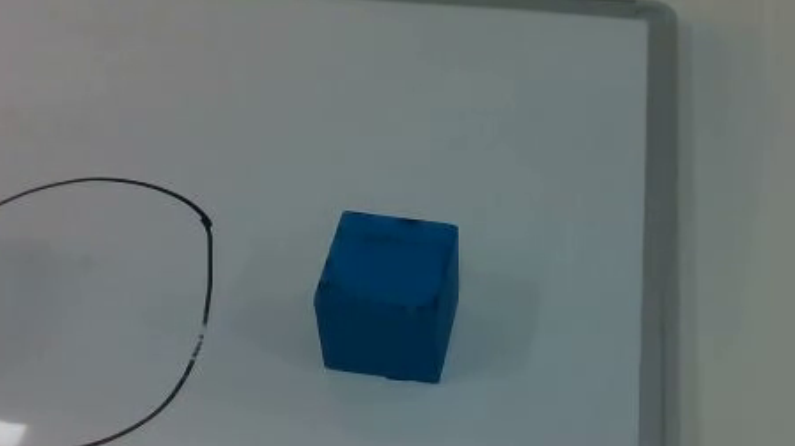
Input: For a two-finger grasp, how wide is the blue cube?
A: 2.3 inches
B: 5.5 inches
C: 3.6 inches
D: 1.5 inches
Output: A
